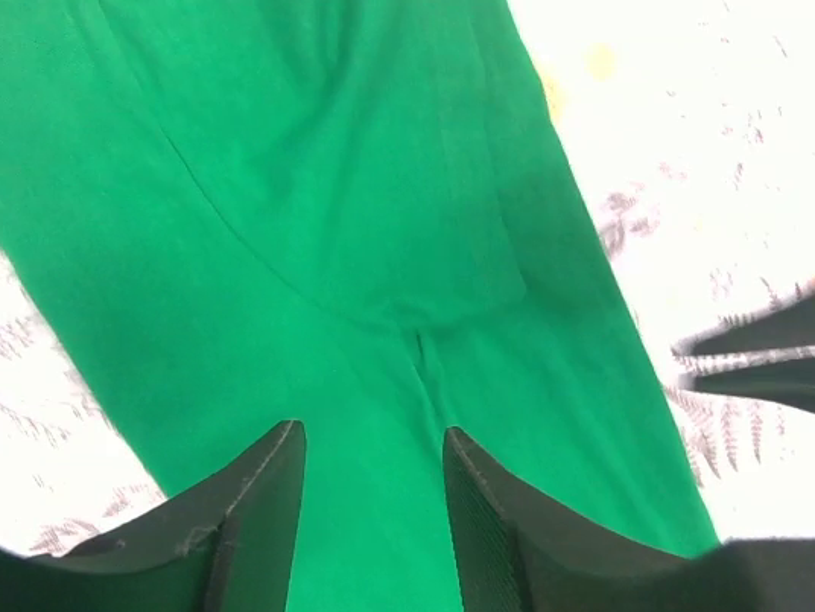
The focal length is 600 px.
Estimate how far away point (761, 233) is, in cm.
32.6
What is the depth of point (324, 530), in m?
0.258
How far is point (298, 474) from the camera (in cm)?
14.9
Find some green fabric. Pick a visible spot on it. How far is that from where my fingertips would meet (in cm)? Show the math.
Where the fingertips would meet: at (368, 437), depth ≈ 14.9 cm
Green fabric: at (272, 207), depth ≈ 23.2 cm
Ahead = object depth - fingertip depth = 23.2 - 14.9 = 8.3 cm
Right of the fingertips ≈ -3.8 cm
Down from the fingertips ≈ -7.9 cm
Distance = √(ahead² + right² + down²) = √(8.3² + (-3.8)² + (-7.9)²) = 12.1 cm
